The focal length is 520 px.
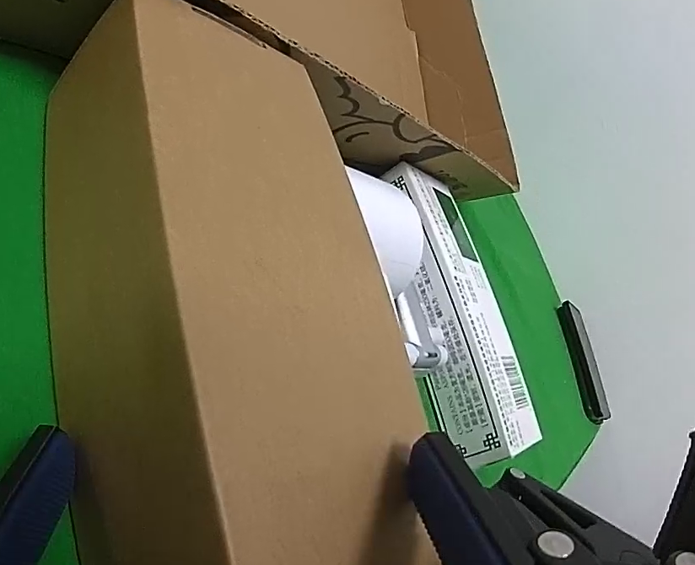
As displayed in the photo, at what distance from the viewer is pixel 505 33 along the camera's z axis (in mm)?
855

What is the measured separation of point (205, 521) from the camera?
0.291ft

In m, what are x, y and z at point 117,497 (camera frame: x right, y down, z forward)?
(-0.051, 0.050, 0.104)

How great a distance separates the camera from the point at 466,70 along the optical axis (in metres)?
0.426

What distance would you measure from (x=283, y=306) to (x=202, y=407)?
0.035 metres

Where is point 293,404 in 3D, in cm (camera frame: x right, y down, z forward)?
(-1.1, 2.7, 11.1)

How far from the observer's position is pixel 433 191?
1.048 ft

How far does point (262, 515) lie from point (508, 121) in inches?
34.62

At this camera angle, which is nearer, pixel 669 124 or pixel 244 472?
pixel 244 472

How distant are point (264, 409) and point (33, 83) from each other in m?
0.143

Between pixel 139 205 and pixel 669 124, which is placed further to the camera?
pixel 669 124

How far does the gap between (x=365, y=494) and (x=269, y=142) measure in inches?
3.86

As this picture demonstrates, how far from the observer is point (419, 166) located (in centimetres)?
31.8

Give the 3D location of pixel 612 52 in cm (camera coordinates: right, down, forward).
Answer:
(46.5, -37.6, 73.4)

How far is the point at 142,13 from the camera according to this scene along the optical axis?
4.96 inches

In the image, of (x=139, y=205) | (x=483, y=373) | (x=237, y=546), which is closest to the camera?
(x=237, y=546)

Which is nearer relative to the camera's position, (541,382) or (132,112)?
(132,112)

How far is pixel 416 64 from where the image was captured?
1.469 ft

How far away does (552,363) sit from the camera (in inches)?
22.59

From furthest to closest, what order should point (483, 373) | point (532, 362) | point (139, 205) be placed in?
point (532, 362), point (483, 373), point (139, 205)

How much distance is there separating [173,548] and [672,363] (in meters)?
0.773

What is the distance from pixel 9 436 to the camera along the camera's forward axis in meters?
0.114

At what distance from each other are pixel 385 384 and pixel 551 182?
765 millimetres
